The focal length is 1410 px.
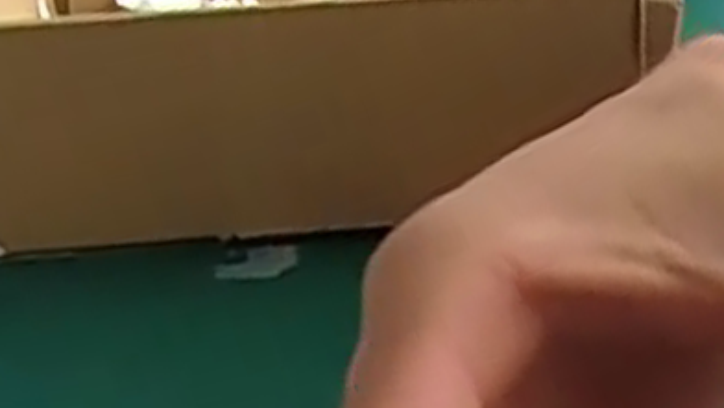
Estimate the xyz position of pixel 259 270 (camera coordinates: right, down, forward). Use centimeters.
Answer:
(-3.0, 1.9, 41.0)

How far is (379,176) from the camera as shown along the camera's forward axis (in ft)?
1.35

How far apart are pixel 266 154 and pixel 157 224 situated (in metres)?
0.04

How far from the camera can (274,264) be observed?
1.351 feet

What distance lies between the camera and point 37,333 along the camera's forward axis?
401 millimetres

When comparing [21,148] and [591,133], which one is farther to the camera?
[21,148]

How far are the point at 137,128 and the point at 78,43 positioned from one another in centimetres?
2.9

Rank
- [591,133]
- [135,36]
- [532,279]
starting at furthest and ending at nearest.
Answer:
[135,36] → [591,133] → [532,279]

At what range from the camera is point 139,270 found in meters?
0.41

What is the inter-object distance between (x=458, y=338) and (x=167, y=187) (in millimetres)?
239

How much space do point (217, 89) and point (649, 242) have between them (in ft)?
0.74

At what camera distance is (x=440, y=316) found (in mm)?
179

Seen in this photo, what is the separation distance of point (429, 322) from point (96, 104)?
23.4 centimetres

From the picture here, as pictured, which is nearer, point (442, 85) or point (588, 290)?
point (588, 290)

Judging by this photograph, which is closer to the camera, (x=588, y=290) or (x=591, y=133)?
(x=588, y=290)

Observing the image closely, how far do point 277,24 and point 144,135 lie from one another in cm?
5.0

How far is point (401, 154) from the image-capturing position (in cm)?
40.9

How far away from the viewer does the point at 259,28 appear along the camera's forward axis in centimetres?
38.7

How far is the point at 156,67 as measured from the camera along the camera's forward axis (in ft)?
1.29

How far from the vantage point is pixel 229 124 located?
0.40 m

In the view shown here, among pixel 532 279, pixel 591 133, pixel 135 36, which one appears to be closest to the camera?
pixel 532 279

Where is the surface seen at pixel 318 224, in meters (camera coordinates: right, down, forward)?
(-0.013, 0.006, 0.419)

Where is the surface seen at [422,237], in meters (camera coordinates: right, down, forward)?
(0.008, 0.004, 0.187)
